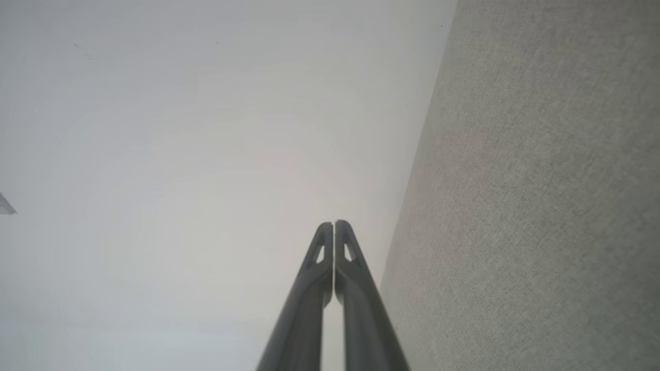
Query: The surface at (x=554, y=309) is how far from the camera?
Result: Roughly 14.5 cm from the viewpoint.
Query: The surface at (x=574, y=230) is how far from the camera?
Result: Roughly 13.4 cm from the viewpoint.
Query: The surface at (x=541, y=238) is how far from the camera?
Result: Roughly 15.5 cm from the viewpoint.
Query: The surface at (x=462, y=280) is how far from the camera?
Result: Roughly 23.9 cm from the viewpoint.
